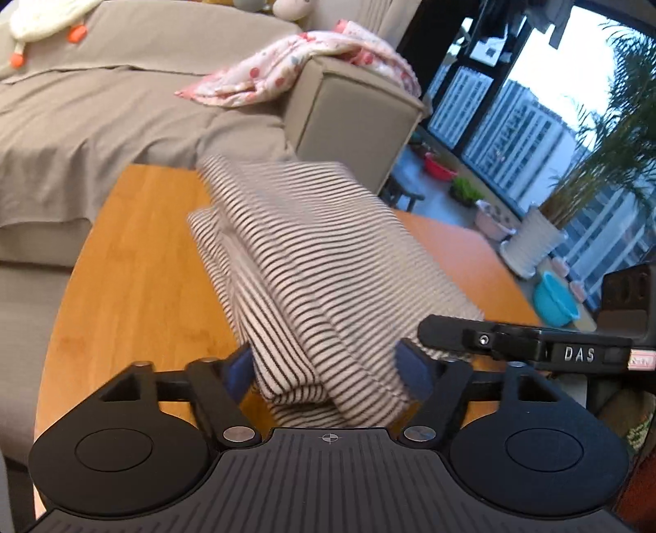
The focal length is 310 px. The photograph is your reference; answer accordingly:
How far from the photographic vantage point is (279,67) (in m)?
0.59

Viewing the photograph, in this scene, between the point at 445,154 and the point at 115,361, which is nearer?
the point at 115,361

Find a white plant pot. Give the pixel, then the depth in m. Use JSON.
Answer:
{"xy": [533, 238], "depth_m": 1.514}

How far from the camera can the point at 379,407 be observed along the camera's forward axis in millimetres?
122

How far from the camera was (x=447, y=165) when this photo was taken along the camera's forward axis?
8.222ft

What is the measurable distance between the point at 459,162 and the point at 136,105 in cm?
263.4

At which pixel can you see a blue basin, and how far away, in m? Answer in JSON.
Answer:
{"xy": [554, 301], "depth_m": 1.373}

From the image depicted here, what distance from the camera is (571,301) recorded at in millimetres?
1401

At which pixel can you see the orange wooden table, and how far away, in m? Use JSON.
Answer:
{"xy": [144, 267], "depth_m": 0.196}

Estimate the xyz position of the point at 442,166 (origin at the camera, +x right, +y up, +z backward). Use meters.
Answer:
(0.974, 0.890, -2.388)

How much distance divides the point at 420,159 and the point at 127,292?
2775mm

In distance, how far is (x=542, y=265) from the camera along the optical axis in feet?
5.50

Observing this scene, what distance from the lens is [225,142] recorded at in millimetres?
540

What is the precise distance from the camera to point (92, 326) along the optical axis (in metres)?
0.15

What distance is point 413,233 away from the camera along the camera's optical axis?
0.38 m

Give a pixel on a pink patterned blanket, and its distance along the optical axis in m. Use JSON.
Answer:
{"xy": [295, 70], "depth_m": 0.586}

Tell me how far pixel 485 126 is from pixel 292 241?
2.91 m

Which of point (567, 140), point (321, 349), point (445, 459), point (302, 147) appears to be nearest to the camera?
point (445, 459)

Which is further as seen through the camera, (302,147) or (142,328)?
(302,147)

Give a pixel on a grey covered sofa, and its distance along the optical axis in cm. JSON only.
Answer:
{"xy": [103, 103], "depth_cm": 47.6}

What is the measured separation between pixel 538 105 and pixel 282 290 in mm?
2744

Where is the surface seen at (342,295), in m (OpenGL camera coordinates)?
(0.007, -0.012, -0.147)
